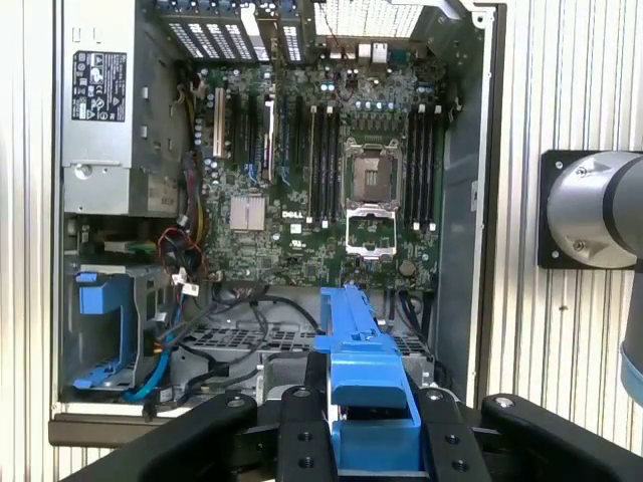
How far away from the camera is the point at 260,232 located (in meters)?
0.521

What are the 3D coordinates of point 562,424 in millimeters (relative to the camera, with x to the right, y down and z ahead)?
(61, 45, 99)

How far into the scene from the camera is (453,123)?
49.6cm

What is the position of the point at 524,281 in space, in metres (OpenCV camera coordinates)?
(0.283, 0.049, 0.549)

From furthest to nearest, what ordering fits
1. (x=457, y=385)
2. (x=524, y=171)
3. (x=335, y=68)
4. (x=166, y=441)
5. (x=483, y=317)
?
(x=524, y=171) > (x=335, y=68) > (x=457, y=385) > (x=483, y=317) > (x=166, y=441)

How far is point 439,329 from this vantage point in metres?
0.514

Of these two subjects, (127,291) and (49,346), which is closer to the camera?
(49,346)

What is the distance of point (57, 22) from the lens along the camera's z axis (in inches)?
14.35

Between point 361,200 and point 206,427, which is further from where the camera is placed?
point 361,200

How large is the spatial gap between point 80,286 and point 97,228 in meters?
0.067

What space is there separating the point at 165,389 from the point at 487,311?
33.4 centimetres

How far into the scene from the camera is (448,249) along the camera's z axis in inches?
19.07

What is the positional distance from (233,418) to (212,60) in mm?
513

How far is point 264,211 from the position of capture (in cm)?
51.4

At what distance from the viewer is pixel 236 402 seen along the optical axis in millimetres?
108

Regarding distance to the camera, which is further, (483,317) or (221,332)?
(221,332)

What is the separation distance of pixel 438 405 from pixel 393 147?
444mm

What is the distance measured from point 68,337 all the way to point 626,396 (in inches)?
27.97

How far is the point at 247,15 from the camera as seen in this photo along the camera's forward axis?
15.86 inches

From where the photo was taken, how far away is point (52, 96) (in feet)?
1.207

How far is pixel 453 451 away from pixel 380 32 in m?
0.475

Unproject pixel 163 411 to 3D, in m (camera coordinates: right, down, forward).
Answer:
(-0.155, 0.162, 0.388)

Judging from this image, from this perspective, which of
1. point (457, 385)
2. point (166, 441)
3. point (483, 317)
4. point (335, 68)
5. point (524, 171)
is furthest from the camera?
point (524, 171)
